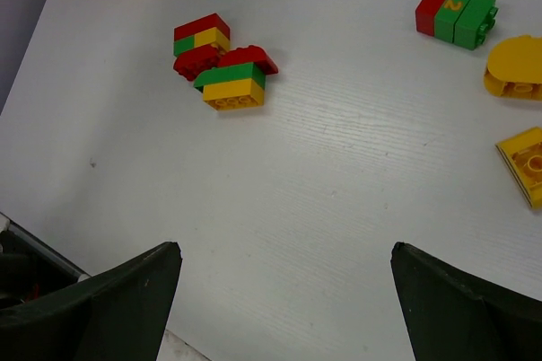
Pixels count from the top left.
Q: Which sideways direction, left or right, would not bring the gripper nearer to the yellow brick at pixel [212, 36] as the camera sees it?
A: right
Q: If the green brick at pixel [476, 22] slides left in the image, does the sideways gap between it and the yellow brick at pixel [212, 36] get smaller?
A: yes
